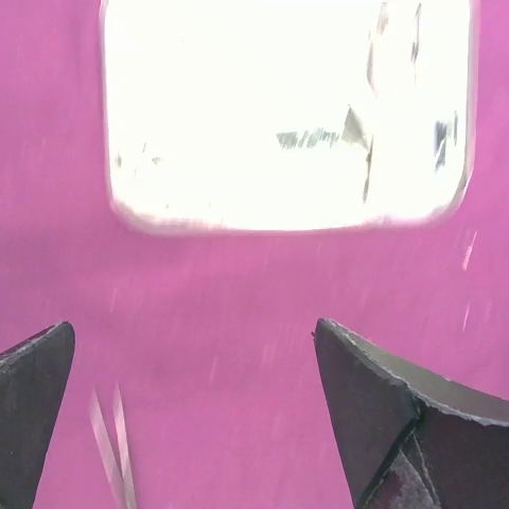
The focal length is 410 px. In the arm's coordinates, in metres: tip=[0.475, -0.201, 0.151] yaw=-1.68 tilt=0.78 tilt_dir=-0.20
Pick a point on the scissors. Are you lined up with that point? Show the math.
Scissors: at (120, 474)
Going straight down, the gripper lands at: (184, 282)
Offset right in the picture ≈ -0.045 m
Offset up in the picture ≈ -0.134 m
Picture right, in the arm's axes = (cos(yaw), sin(yaw)) = (cos(-1.68), sin(-1.68)) = (-0.109, -0.994)
Picture up, in the arm's axes = (-sin(yaw), cos(yaw)) = (0.994, -0.109)
Move = offset right * picture right + offset up * picture up = -0.045 * (-0.109, -0.994) + (-0.134) * (0.994, -0.109) = (-0.128, 0.059) m
Goal = tip + move = (0.475, -0.201) + (-0.128, 0.059) = (0.347, -0.142) m
Length of the move = sqrt((-0.128)^2 + 0.059^2) = 0.141 m
Lined up (within 0.02 m)? 0.141 >= 0.02, so no
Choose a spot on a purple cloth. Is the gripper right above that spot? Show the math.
Purple cloth: at (0, 243)
Going straight down, the gripper lands at: (184, 282)
Offset right in the picture ≈ -0.119 m
Offset up in the picture ≈ 0.026 m
Picture right, in the arm's axes = (cos(yaw), sin(yaw)) = (cos(-1.68), sin(-1.68)) = (-0.109, -0.994)
Picture up, in the arm's axes = (-sin(yaw), cos(yaw)) = (0.994, -0.109)
Move = offset right * picture right + offset up * picture up = -0.119 * (-0.109, -0.994) + 0.026 * (0.994, -0.109) = (0.039, 0.115) m
Goal = tip + move = (0.475, -0.201) + (0.039, 0.115) = (0.514, -0.086) m
Length of the move = sqrt(0.039^2 + 0.115^2) = 0.121 m
Lined up (within 0.02 m)? 0.121 >= 0.02, so no
